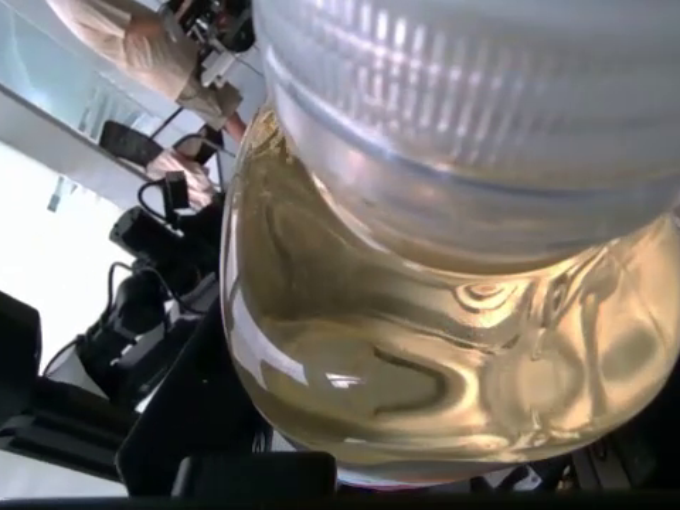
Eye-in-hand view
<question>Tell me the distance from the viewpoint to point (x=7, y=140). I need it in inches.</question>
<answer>Somewhere near 89.2 in.</answer>
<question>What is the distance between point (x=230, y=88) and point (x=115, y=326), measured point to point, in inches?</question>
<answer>The distance is about 81.9 in.</answer>
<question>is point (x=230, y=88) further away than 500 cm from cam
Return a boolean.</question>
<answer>False</answer>
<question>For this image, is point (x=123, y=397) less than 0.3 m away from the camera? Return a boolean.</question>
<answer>False</answer>
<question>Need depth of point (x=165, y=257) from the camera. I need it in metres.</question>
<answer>About 0.576 m.</answer>
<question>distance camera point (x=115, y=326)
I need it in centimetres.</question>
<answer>About 59.0 cm.</answer>
